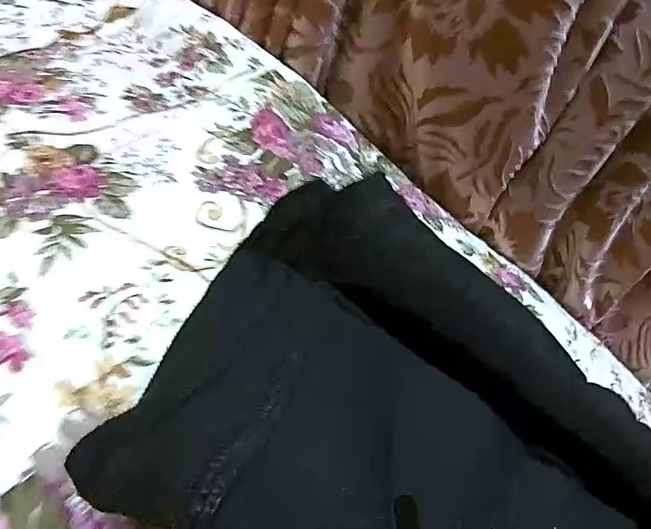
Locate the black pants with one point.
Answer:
(353, 426)

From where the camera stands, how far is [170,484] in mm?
103

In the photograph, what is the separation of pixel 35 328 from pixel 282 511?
14.2cm

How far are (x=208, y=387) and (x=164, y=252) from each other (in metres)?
0.148

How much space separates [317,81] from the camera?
0.493 meters

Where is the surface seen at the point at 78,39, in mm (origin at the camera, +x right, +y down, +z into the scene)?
(-209, -200, 365)

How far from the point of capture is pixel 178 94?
1.210ft

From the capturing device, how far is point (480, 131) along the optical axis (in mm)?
437

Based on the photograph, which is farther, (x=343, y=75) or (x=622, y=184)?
(x=343, y=75)

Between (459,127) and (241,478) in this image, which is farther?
(459,127)

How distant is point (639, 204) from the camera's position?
1.386 feet

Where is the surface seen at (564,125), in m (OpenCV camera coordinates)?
(0.209, -0.135, 0.412)

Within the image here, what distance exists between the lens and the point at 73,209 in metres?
0.245

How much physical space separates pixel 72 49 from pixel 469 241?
38.7 centimetres

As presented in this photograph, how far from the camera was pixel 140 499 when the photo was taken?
0.325 feet

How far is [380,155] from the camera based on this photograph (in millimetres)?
490

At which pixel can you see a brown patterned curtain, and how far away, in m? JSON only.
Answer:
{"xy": [551, 14], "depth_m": 0.340}

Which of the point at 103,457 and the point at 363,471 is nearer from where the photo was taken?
the point at 103,457

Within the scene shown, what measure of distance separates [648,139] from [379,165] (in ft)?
0.824
